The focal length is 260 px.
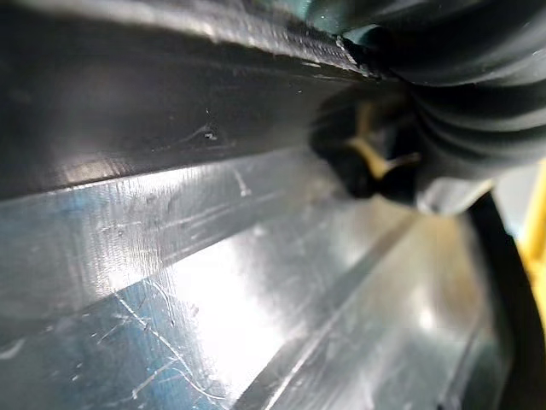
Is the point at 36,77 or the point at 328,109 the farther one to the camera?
the point at 328,109

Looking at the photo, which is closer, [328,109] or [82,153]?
[82,153]

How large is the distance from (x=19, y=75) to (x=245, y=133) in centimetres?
5.6

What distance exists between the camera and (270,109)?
0.077 metres

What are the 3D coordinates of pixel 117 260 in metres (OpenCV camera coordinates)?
(-0.045, 0.013, 0.072)

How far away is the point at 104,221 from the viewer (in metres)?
0.071

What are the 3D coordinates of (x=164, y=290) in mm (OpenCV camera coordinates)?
(-35, 23, 77)

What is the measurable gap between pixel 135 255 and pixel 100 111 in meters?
0.041

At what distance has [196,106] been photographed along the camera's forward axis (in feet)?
0.204

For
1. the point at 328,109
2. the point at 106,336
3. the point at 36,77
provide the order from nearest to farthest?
the point at 36,77 < the point at 106,336 < the point at 328,109

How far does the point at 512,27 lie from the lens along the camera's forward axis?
4.4cm

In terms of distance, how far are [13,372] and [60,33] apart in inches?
2.29

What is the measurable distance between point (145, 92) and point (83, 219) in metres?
0.038

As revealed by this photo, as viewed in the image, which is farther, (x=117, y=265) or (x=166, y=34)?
(x=117, y=265)

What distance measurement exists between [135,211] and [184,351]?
43mm

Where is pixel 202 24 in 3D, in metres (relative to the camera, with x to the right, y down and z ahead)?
(-0.015, -0.038, 0.051)

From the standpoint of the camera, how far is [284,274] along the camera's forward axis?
0.106 meters

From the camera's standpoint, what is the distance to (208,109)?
64 millimetres

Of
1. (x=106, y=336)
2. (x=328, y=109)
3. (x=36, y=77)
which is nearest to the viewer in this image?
(x=36, y=77)

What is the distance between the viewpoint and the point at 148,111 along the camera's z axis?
57mm

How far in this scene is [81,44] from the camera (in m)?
0.043

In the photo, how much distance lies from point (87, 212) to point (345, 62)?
7.8 cm

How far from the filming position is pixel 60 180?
0.194ft
